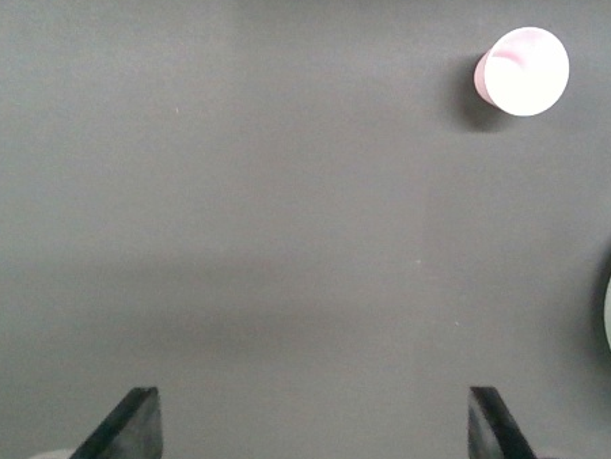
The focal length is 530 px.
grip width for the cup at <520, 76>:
7.8 centimetres
